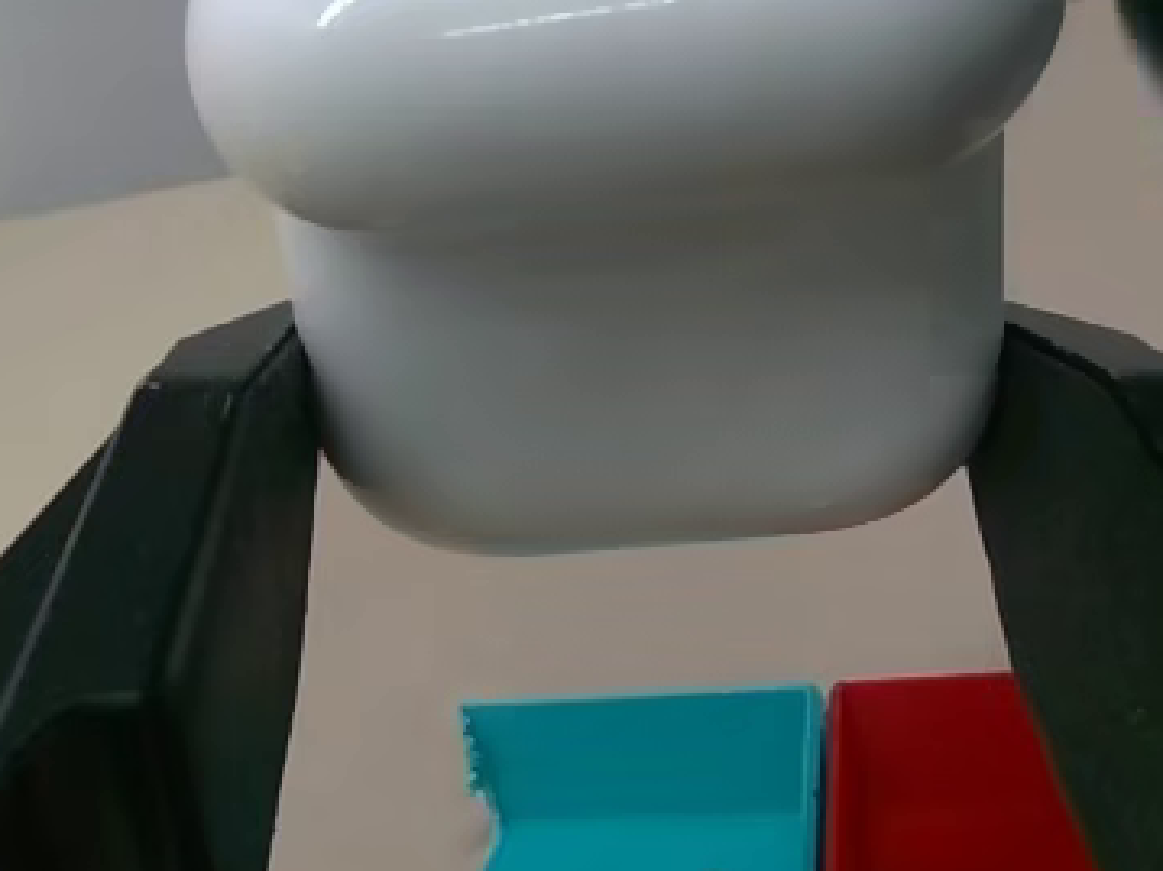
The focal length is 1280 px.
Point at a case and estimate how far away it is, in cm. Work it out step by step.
Location: (630, 257)
Edge pixels: (283, 242), (1003, 153)
Apparent size = sqrt((1003 - 283)**2 + (242 - 153)**2) = 725 px
Physical size ~ 4.6 cm
Distance = focal length * physical size / apparent size = 1280 * 4.6 / 725 = 8.1 cm
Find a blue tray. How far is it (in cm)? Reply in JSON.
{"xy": [594, 743], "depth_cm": 24.1}
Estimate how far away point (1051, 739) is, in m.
0.081
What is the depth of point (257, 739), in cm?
7.4
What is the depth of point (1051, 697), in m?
0.081
